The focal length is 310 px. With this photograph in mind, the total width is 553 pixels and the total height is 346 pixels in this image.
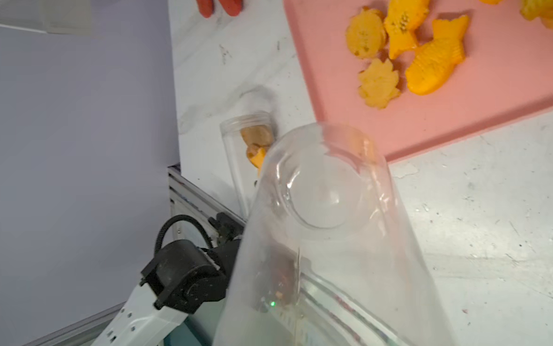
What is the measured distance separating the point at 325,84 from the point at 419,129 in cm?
12.3

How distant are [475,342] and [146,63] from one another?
0.683 meters

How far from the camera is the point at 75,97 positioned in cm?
62.9

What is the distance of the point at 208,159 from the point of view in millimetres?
607

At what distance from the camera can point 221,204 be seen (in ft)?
1.984

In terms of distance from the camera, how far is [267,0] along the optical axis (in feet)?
1.331

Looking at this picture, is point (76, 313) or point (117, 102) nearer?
point (117, 102)

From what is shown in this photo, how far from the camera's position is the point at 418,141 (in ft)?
0.894

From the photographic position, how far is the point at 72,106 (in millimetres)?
631

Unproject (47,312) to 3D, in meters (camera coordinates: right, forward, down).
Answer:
(-0.443, 0.720, 0.263)

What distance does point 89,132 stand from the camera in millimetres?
659

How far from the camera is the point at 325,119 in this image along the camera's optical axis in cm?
35.8

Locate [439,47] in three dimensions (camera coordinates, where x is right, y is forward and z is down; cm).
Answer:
(12.8, 23.1, -9.2)

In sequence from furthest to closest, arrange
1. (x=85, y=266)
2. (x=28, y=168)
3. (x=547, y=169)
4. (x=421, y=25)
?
(x=85, y=266), (x=28, y=168), (x=421, y=25), (x=547, y=169)

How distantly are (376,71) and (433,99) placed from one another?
0.058 m

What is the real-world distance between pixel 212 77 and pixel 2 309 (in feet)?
1.825

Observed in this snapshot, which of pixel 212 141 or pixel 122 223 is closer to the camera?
pixel 212 141

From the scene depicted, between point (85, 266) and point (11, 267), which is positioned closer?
point (11, 267)

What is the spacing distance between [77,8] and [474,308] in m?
0.570

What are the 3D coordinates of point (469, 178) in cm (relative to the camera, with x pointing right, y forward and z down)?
(16.5, 24.2, 0.4)

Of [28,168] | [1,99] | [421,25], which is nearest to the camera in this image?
[421,25]

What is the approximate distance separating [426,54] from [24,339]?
857 mm

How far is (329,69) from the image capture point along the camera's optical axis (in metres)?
0.342
